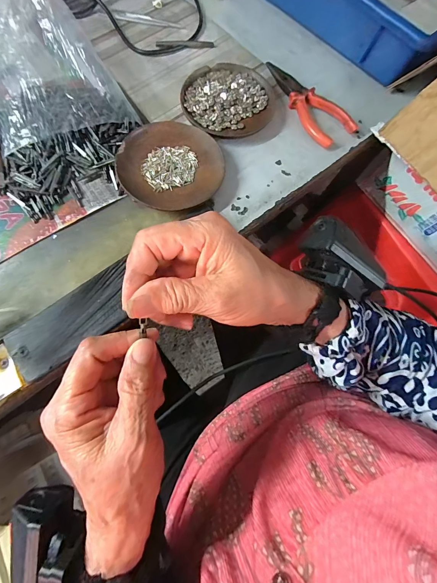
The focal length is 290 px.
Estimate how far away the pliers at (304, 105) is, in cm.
37.5
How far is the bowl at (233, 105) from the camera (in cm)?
36.2
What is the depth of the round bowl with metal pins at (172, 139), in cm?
32.2
